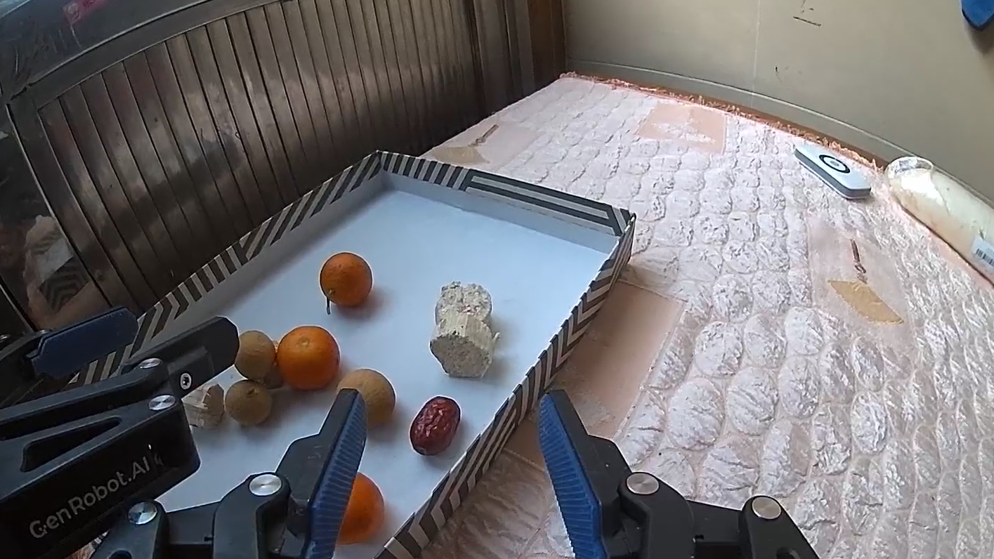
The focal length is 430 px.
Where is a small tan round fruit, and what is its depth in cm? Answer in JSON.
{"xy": [377, 393], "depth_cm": 19.1}
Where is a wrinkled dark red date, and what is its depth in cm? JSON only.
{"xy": [435, 425], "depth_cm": 18.2}
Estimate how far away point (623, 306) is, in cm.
23.7
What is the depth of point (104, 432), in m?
0.073
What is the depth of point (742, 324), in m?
0.214
